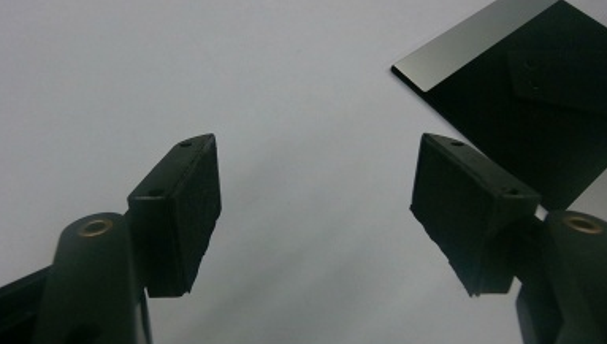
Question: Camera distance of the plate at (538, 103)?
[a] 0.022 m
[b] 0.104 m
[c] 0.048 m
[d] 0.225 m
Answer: d

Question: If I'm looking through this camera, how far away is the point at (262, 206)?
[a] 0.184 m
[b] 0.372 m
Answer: a

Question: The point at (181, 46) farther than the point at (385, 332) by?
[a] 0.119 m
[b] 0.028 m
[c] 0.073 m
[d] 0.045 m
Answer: c

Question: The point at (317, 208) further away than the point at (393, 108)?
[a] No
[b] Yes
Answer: a

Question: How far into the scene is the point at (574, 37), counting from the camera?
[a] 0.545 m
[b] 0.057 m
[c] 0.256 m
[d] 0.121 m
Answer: c

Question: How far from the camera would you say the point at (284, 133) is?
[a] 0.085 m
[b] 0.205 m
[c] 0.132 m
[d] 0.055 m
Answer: b

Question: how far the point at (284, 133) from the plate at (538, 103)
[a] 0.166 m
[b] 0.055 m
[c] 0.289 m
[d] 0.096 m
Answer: a

